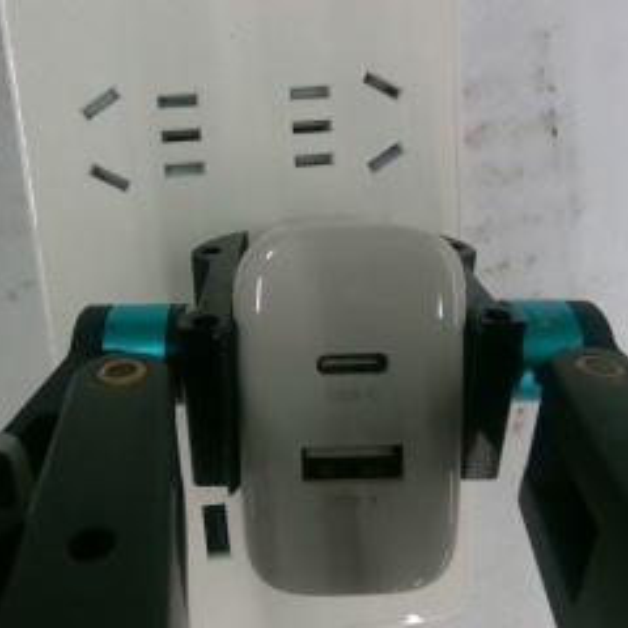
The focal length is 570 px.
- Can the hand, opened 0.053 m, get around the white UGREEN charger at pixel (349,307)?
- Yes.
